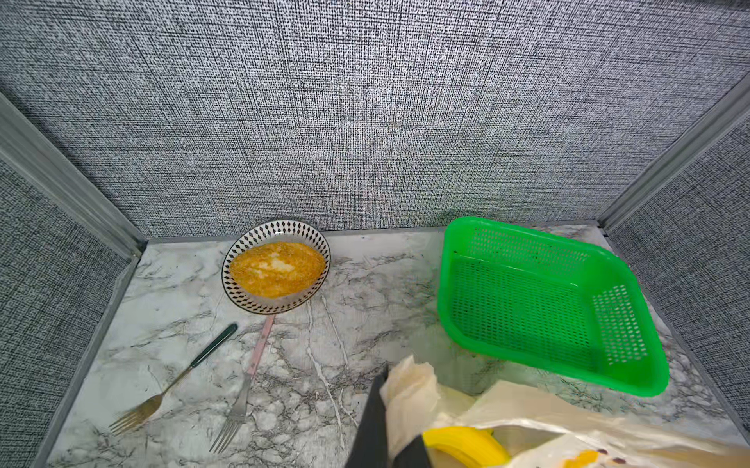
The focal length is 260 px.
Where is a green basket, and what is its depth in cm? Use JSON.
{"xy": [540, 298], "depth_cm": 56.1}
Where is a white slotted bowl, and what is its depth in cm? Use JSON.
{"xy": [277, 231], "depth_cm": 57.6}
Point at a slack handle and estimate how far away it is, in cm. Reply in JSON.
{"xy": [230, 328], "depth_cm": 46.6}
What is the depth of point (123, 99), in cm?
39.0
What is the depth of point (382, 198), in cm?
59.8
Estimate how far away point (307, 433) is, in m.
0.40
